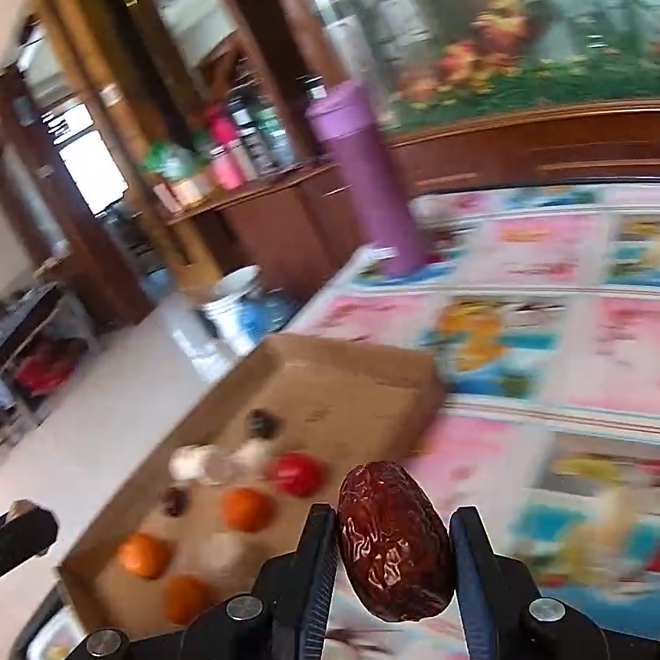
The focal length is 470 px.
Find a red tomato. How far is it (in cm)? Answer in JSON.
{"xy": [295, 469], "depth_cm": 30.8}
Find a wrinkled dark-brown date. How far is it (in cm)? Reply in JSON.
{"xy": [397, 556], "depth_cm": 10.2}
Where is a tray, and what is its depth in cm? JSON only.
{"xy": [350, 403], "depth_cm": 37.5}
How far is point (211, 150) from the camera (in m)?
1.657
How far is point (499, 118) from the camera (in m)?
1.097
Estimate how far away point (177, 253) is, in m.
2.145
